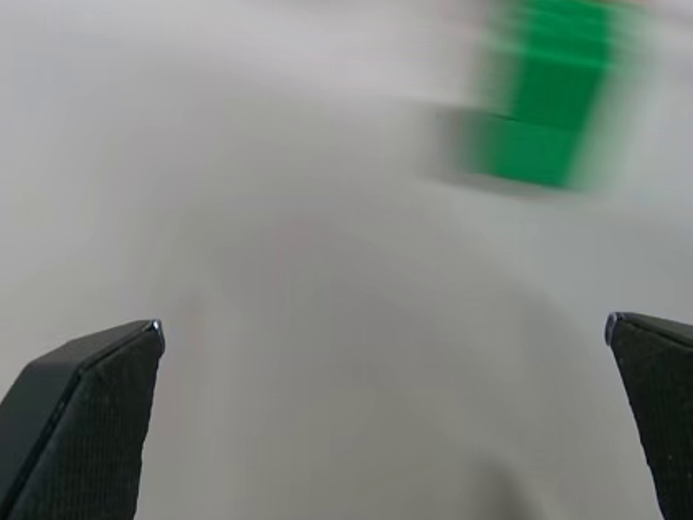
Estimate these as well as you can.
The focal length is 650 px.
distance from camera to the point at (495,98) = 0.172 metres
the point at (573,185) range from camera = 0.183 metres
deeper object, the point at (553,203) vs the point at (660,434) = The point at (553,203)
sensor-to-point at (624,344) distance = 0.098 metres
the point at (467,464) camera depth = 0.126 metres
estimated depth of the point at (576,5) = 0.168 metres
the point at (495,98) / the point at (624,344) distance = 0.092 metres
